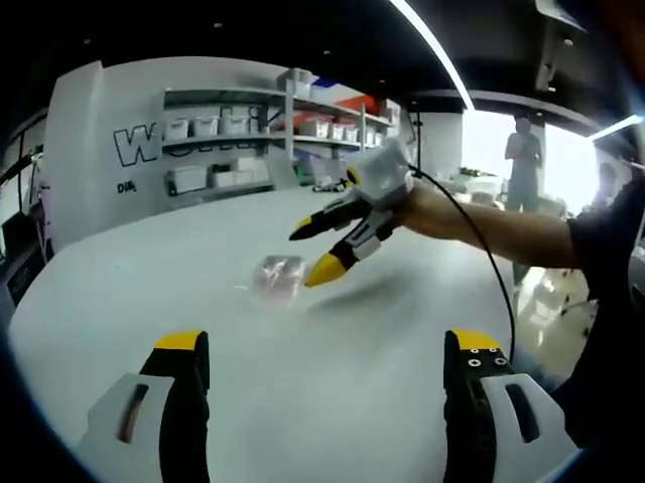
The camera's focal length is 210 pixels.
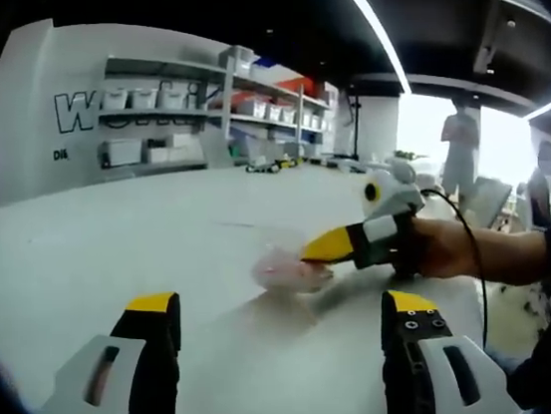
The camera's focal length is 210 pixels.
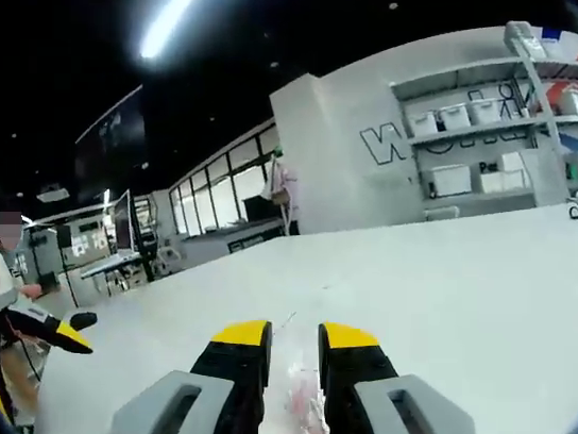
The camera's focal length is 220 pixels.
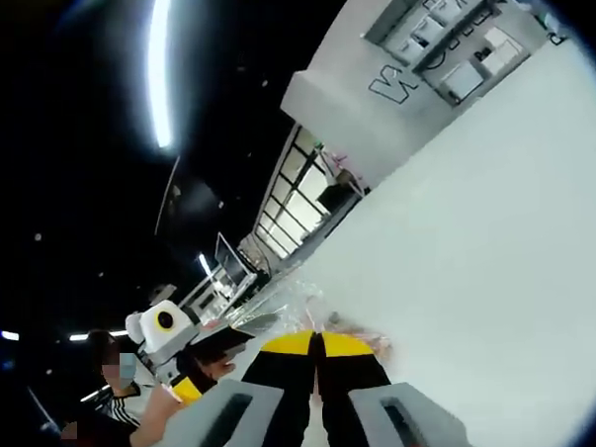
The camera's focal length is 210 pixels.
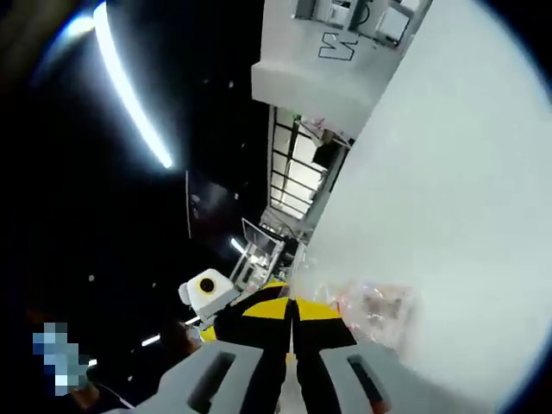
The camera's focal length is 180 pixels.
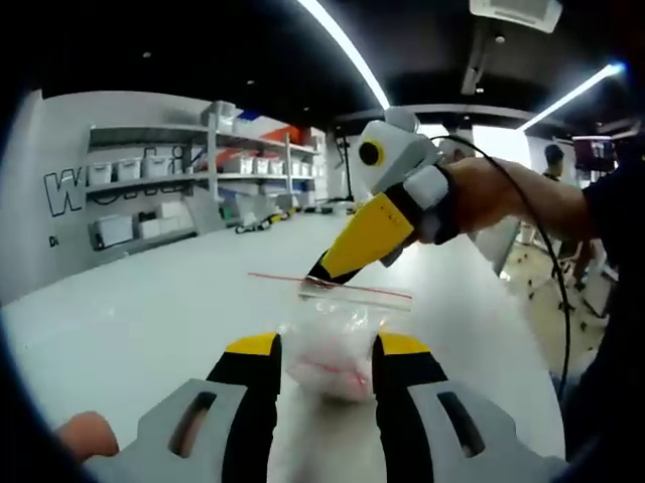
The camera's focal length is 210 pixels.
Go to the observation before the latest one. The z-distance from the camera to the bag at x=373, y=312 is 15.1 centimeters.
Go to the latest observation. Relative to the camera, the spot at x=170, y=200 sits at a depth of 219.9 centimeters.
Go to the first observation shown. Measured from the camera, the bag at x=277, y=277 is 31.4 centimeters away.
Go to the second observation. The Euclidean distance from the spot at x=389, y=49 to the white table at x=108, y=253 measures 377.3 centimeters.
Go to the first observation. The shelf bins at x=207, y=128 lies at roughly 178.9 centimeters from the camera.
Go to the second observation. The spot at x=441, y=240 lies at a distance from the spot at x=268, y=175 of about 92.4 centimeters.
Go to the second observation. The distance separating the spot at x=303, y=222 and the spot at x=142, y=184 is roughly 68.6 centimeters.
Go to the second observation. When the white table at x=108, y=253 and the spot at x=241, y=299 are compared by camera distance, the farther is the white table at x=108, y=253.
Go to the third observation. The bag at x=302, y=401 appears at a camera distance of 16.3 centimeters.
